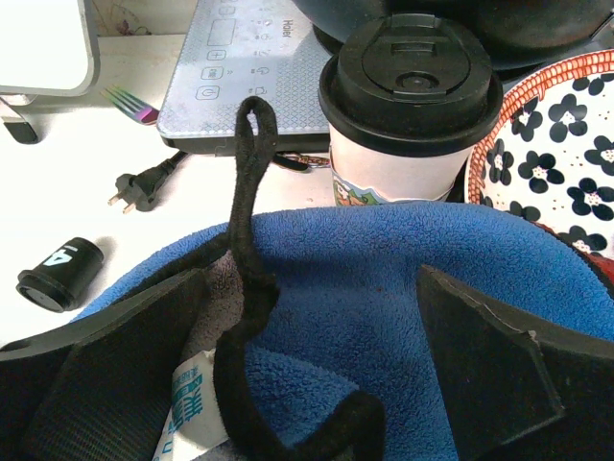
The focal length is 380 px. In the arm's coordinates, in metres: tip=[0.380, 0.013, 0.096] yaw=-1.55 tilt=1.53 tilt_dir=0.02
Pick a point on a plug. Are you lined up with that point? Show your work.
Plug: pixel (137, 189)
Going straight down, the gripper lands at: (297, 288)
Offset right in the picture ≈ -0.121 m
Offset up in the picture ≈ 0.111 m
Picture right, in the arm's axes = (cos(yaw), sin(yaw)) = (cos(-1.55), sin(-1.55)) = (0.021, -1.000)
Picture up, in the arm's axes = (-sin(yaw), cos(yaw)) = (1.000, 0.021)
Move = offset right · picture right + offset up · picture up = -0.121 · (0.021, -1.000) + 0.111 · (1.000, 0.021) = (0.108, 0.123) m
New position = tip + move = (0.380, 0.013) + (0.108, 0.123) = (0.488, 0.136) m
Length of the move = √(0.108² + 0.123²) = 0.164 m
Lined up (within 0.02 m)? 0.164 ≥ 0.02, so no
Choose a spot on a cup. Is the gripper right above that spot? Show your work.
Cup: pixel (410, 93)
Going straight down, the gripper lands at: (297, 288)
Offset right in the picture ≈ 0.049 m
Offset up in the picture ≈ 0.066 m
Picture right, in the arm's axes = (cos(yaw), sin(yaw)) = (cos(-1.55), sin(-1.55)) = (0.021, -1.000)
Picture up, in the arm's axes = (-sin(yaw), cos(yaw)) = (1.000, 0.021)
Move = offset right · picture right + offset up · picture up = 0.049 · (0.021, -1.000) + 0.066 · (1.000, 0.021) = (0.067, -0.048) m
New position = tip + move = (0.380, 0.013) + (0.067, -0.048) = (0.447, -0.035) m
Length of the move = √(0.067² + (-0.048)²) = 0.082 m
Lined up (within 0.02 m)? 0.082 ≥ 0.02, so no
